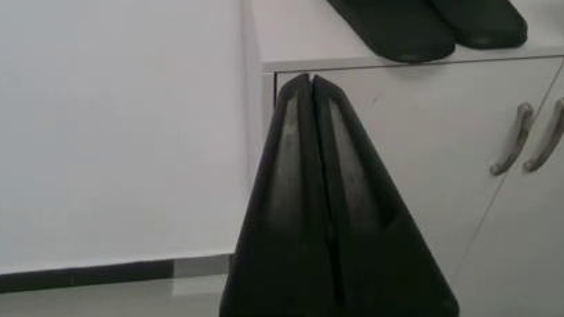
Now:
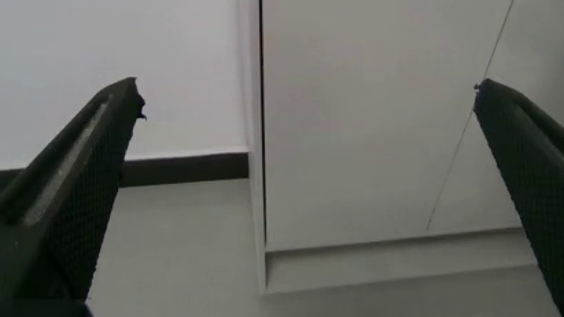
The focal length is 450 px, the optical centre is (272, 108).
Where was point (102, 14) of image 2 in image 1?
[125, 156]
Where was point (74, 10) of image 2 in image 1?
[101, 154]
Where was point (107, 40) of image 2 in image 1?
[129, 174]
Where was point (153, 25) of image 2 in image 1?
[170, 162]
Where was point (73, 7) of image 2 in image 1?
[100, 152]
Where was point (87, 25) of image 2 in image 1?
[111, 164]
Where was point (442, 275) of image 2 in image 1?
out of view
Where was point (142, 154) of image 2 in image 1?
[157, 253]
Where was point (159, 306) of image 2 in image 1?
out of view
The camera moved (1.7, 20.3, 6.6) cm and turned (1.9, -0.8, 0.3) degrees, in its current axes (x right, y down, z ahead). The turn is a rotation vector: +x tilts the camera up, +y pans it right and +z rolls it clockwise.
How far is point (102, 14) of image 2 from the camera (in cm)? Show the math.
Same point in image 1: (125, 156)
Lens distortion: small
Without the rotation = (125, 156) rotated by (-1.9, 0.8, -0.3) degrees = (132, 172)
Parallax in y = 172 - 14 = 158 px
Pixels from centre = 172 - 108 = 64 px
Depth = (focal length * move down - pixels from centre * move ahead) / parallax = (450 * 20.3 - 64 * 6.6) / 158 = (9135 - 422.4) / 158 = 8712.6 / 158 = 55.1 cm
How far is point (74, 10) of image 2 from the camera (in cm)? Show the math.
Same point in image 1: (101, 154)
Lens distortion: small
Without the rotation = (101, 154) rotated by (-1.9, 0.8, -0.3) degrees = (108, 170)
Parallax in y = 170 - 10 = 160 px
Pixels from centre = 170 - 108 = 62 px
Depth = (focal length * move down - pixels from centre * move ahead) / parallax = (450 * 20.3 - 62 * 6.6) / 160 = (9135 - 409.2) / 160 = 8725.8 / 160 = 54.5 cm
